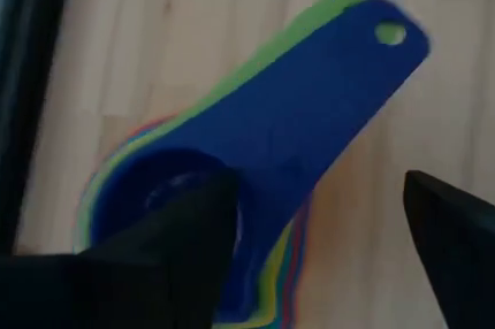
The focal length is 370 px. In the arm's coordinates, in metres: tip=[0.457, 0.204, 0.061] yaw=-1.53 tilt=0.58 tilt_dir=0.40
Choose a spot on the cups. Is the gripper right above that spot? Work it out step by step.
Cups: at (269, 155)
Spot straight below the gripper: (350, 192)
Gap right in the picture ≈ -0.015 m
Gap up in the picture ≈ 0.009 m
Picture right, in the arm's axes = (cos(yaw), sin(yaw)) = (cos(-1.53), sin(-1.53)) = (0.041, -0.999)
Picture up, in the arm's axes = (-sin(yaw), cos(yaw)) = (0.999, 0.041)
Move = gap right × picture right + gap up × picture up = -0.015 × (0.041, -0.999) + 0.009 × (0.999, 0.041) = (0.008, 0.015) m
New position = tip + move = (0.457, 0.204) + (0.008, 0.015) = (0.465, 0.219) m
Distance to move = √(0.008² + 0.015²) = 0.017 m
Lined up (within 0.02 m)? 0.017 < 0.02, so yes
